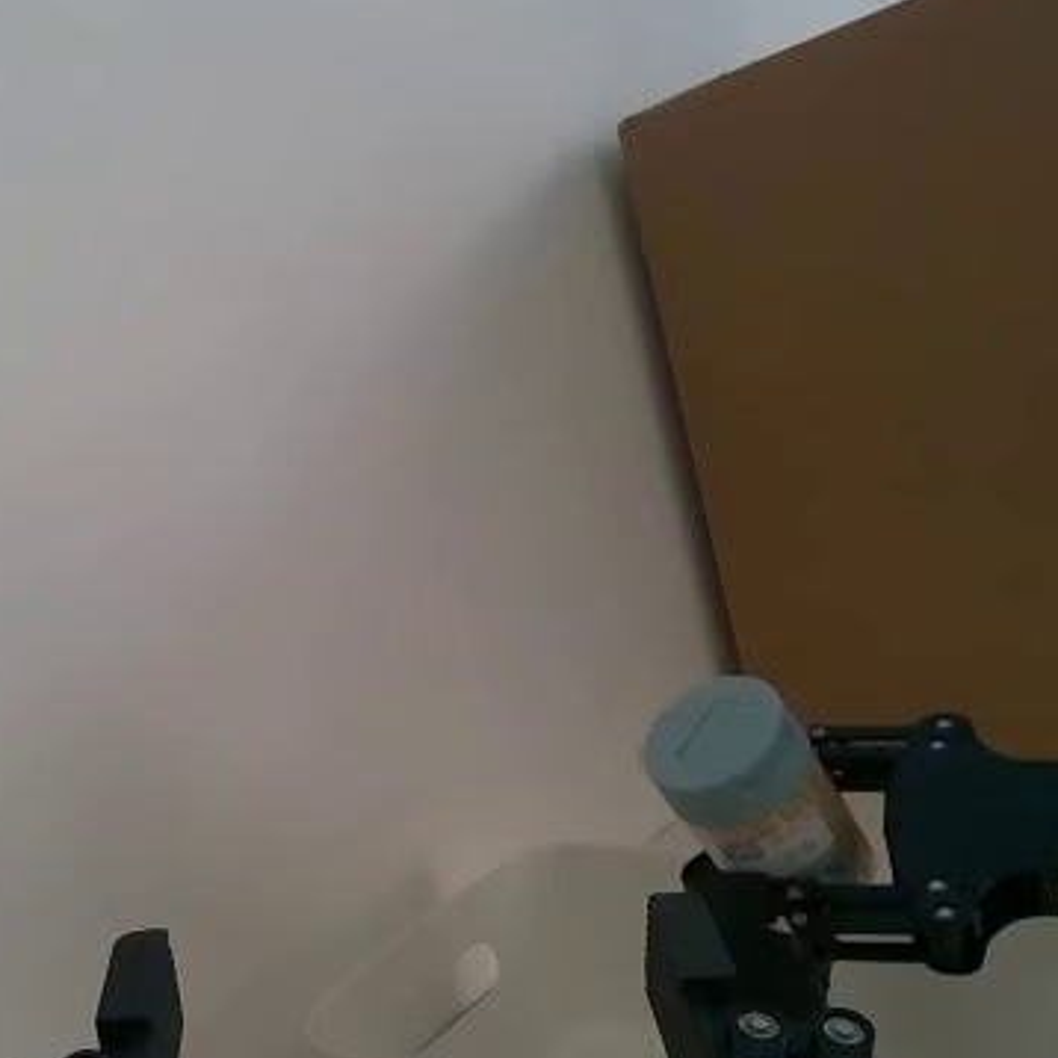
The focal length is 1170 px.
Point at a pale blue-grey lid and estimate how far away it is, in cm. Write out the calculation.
Position in the image: (728, 755)
Edge pixels: (665, 798), (787, 711)
Size in the image = √((787 - 665)² + (798 - 711)²) = 150 px
Real size ≈ 4.9 cm
Depth = focal length · real size / size in the image = 1170 · 4.9 / 150 = 38.2 cm
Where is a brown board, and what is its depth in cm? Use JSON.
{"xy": [958, 231], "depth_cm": 70.5}
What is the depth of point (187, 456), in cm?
59.5
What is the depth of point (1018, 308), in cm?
69.7
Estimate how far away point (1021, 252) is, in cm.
68.8
